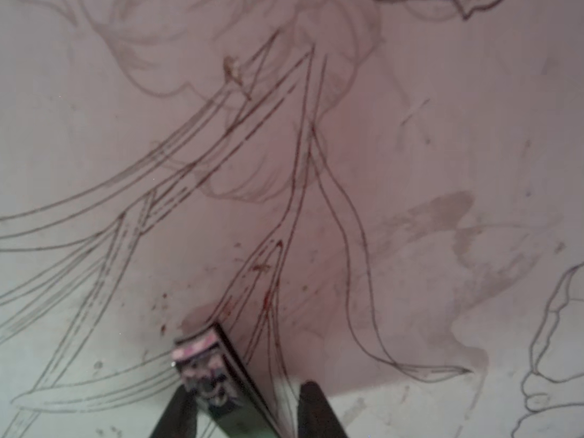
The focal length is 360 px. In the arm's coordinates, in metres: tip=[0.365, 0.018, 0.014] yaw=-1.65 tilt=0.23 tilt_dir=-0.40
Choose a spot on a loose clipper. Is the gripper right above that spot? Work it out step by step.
Loose clipper: pixel (242, 423)
Going straight down, the gripper lands at: (250, 406)
Error right in the image ≈ -0.003 m
Error up in the image ≈ 0.001 m
Image right, in the arm's axes = (cos(yaw), sin(yaw)) = (cos(-1.65), sin(-1.65)) = (-0.079, -0.997)
Image up, in the arm's axes = (-sin(yaw), cos(yaw)) = (0.997, -0.079)
Move = error right × image right + error up × image up = -0.003 × (-0.079, -0.997) + 0.001 × (0.997, -0.079) = (0.001, 0.003) m
New position = tip + move = (0.365, 0.018) + (0.001, 0.003) = (0.366, 0.021) m
Length of the move = √(0.001² + 0.003²) = 0.003 m
Lined up (within 0.02 m)? 0.003 < 0.02, so yes
